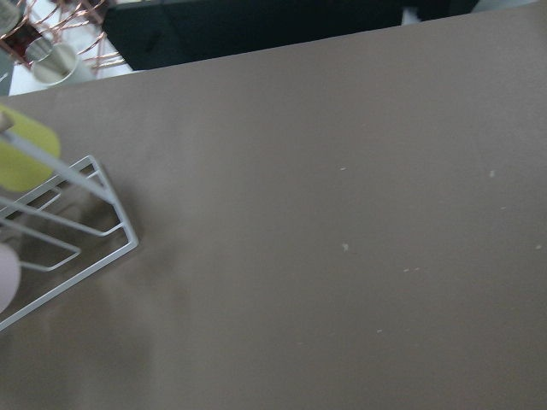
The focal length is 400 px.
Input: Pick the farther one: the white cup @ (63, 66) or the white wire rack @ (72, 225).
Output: the white cup
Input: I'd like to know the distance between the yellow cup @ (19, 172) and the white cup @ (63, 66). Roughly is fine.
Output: 280 millimeters
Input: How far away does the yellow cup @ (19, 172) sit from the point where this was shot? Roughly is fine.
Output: 373 millimeters
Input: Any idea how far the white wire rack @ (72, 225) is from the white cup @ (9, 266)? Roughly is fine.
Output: 109 millimeters
